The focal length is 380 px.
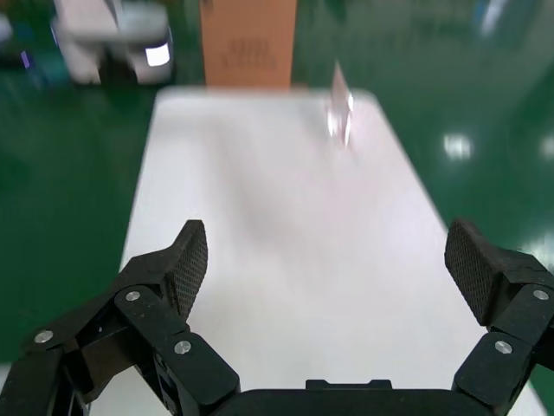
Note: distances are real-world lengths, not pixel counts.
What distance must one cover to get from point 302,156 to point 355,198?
15.3cm

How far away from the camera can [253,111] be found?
0.899 metres

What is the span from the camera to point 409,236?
63.4 cm

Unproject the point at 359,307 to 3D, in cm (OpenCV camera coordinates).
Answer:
(12.3, 14.7, 54.9)

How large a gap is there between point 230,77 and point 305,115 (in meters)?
0.622

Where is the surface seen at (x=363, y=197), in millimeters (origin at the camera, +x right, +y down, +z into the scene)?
(165, -20, 702)

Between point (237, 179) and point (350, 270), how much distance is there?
28.7 cm

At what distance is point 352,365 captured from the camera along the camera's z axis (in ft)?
1.615

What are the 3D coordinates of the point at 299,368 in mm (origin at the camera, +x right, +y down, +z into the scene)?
(31, 211, 491)

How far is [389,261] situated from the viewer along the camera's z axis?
60.2 centimetres

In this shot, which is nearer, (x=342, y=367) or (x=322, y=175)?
(x=342, y=367)

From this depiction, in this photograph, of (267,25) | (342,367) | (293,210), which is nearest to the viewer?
(342,367)

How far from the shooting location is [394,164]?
2.508 ft

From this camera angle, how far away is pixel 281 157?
784 millimetres

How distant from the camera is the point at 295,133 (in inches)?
32.89

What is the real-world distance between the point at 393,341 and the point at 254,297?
20.8 cm

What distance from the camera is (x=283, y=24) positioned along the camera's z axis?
1312 mm

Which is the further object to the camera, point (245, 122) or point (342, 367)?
point (245, 122)

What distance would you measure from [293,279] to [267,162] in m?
0.281

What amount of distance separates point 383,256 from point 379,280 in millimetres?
46

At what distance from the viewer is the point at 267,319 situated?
1.776 feet

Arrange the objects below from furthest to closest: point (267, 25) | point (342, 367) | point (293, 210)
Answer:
point (267, 25)
point (293, 210)
point (342, 367)

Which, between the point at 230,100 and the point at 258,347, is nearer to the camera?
the point at 258,347
